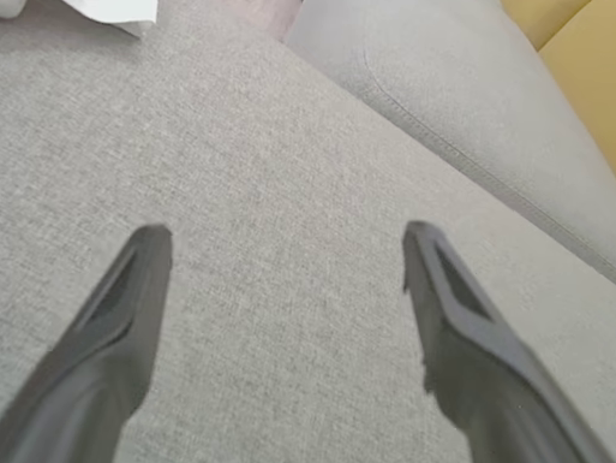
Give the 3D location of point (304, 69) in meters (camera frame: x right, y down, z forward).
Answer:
(-0.003, -0.115, 0.410)

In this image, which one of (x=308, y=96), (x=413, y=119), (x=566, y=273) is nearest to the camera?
(x=308, y=96)

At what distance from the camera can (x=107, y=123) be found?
8.98 inches

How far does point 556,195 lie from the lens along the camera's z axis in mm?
699

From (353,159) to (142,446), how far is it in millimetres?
216

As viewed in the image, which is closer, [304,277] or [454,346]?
[454,346]

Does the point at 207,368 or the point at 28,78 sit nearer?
the point at 207,368

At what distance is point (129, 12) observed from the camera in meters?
0.261

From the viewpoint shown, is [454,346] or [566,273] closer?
[454,346]

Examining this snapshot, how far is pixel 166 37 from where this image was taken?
0.988 ft

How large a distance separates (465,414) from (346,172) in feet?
0.803

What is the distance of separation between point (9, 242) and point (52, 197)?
0.079ft

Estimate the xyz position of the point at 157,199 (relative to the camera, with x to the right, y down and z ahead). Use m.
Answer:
(-0.057, -0.012, 0.219)

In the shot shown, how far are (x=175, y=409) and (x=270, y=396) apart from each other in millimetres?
35

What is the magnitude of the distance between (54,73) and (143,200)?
0.222 ft

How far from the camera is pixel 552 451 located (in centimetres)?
6.6

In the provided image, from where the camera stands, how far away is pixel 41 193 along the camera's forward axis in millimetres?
189

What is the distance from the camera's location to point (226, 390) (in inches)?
7.37

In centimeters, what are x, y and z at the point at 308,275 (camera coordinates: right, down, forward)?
(0.0, 1.8, 24.3)

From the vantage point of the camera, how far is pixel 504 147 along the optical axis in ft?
2.238

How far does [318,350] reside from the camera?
22.1cm

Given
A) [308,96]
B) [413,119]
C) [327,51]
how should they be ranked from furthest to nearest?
[327,51] → [413,119] → [308,96]
